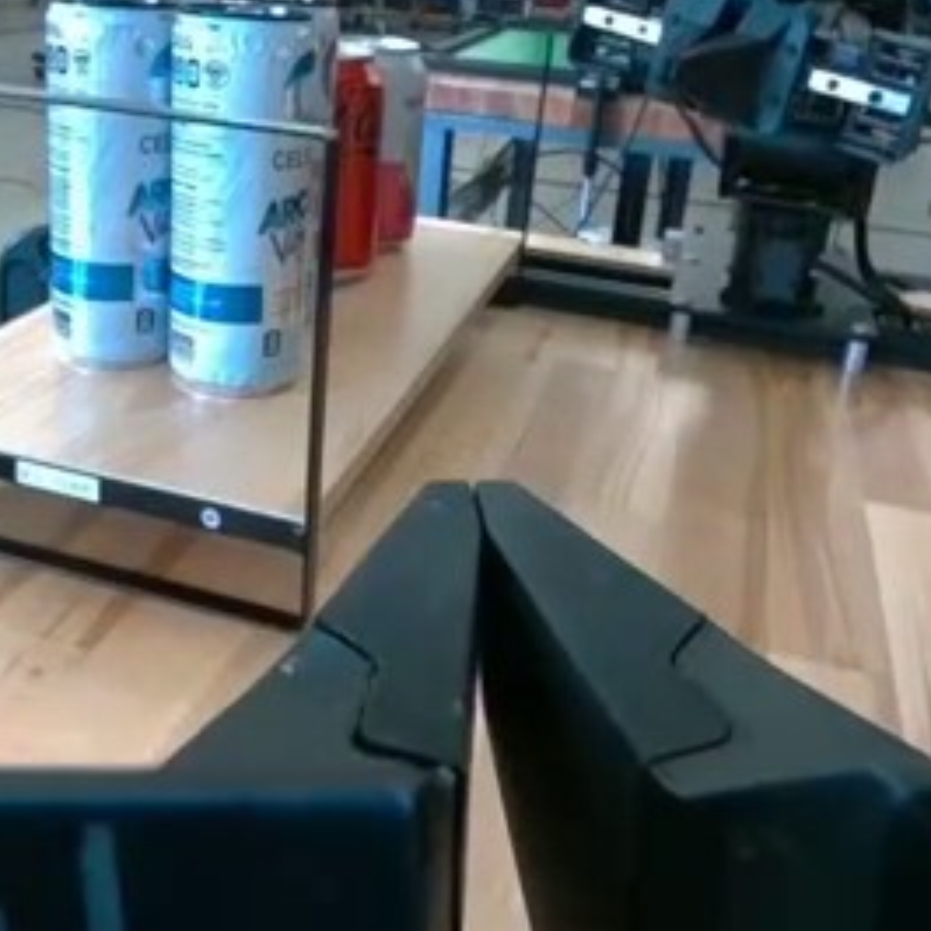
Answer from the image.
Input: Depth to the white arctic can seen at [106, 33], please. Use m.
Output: roughly 0.452 metres
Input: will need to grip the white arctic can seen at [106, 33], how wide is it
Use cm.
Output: roughly 5.1 centimetres
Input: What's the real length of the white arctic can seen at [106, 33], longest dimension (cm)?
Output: roughly 15.3 centimetres
